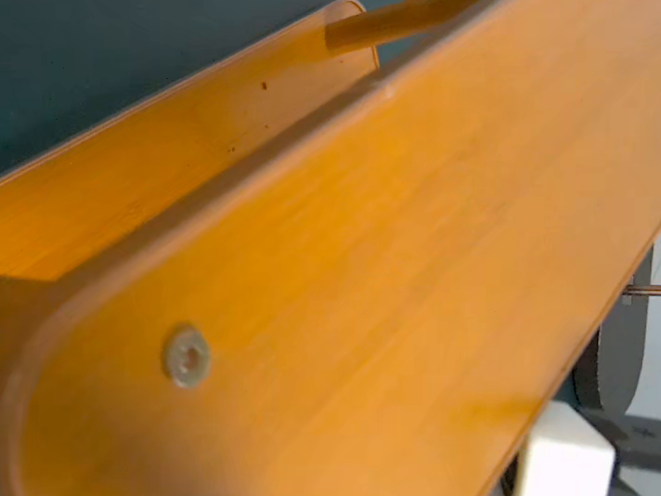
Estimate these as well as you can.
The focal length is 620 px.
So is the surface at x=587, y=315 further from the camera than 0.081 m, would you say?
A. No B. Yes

B.

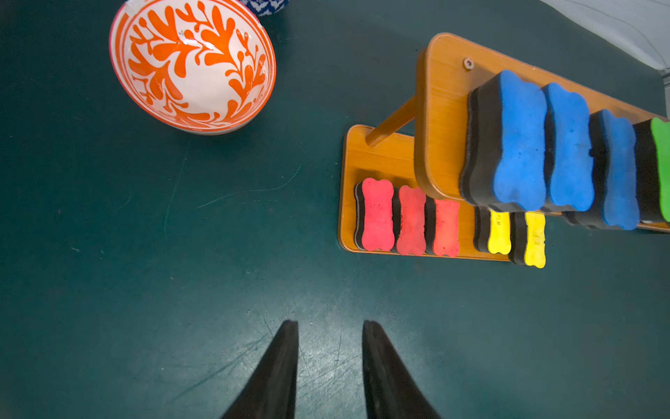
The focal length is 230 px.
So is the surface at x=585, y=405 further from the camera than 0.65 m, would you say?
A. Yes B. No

B.

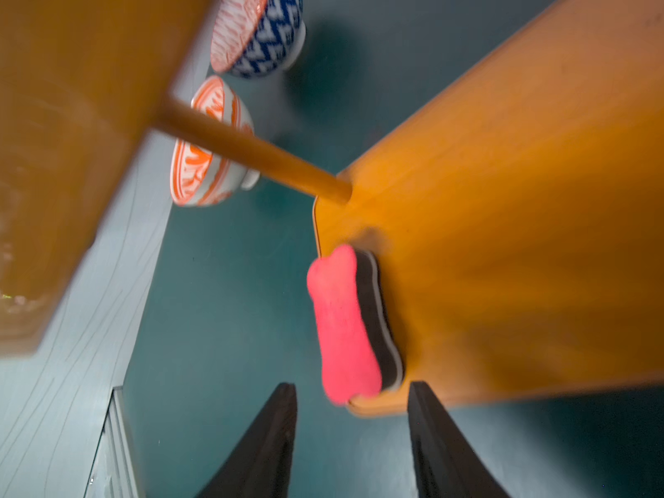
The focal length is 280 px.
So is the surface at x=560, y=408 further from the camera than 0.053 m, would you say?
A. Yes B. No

A.

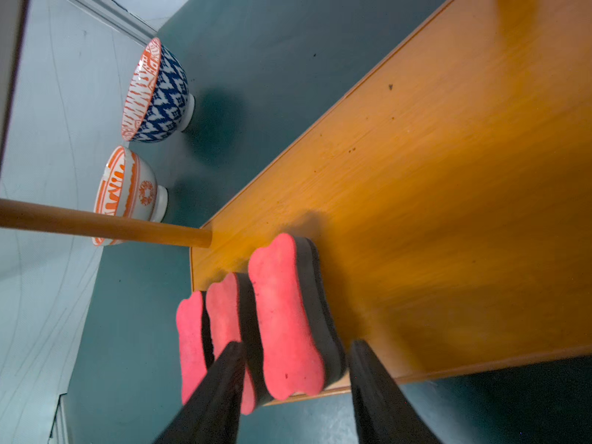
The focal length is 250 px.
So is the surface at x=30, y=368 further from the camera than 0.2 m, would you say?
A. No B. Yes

B.

